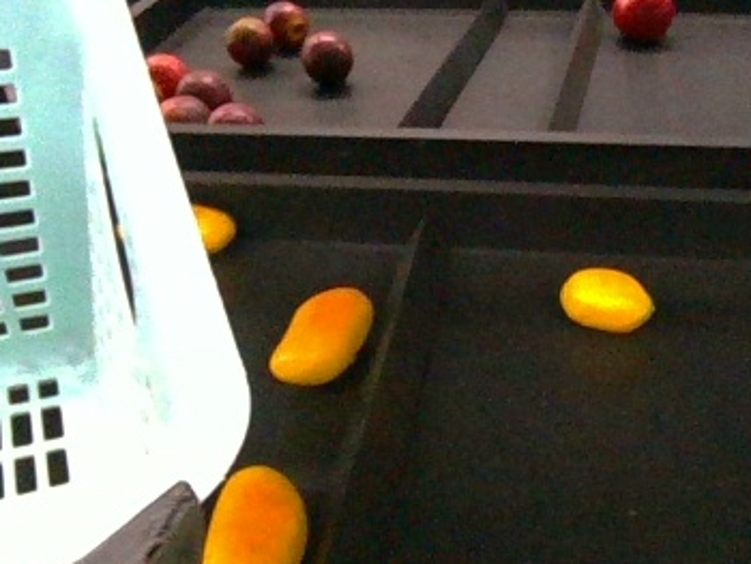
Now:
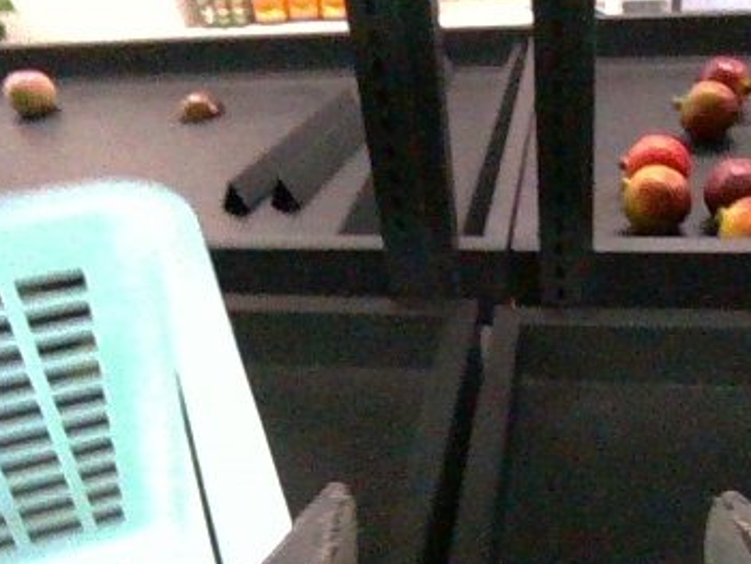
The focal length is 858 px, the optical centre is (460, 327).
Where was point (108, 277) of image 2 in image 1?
[34, 59]
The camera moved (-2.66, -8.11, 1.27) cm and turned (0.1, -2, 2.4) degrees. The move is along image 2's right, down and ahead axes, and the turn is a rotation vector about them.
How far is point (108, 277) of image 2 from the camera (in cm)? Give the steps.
In image 1: (34, 59)
Lens distortion: small
Without the rotation = (34, 59) rotated by (-0.1, 2, -2.4) degrees = (60, 82)
Shift in y = 82 - 277 = -195 px
Pixels from centre = 82 - 327 = -245 px
Depth = (focal length × move down - pixels from centre × move ahead) / shift = (858 × (-8.11) - (-245) × 1.27) / (-195) = (-6958.38 - (-311.15)) / (-195) = -6647.23 / (-195) = 34.1 cm
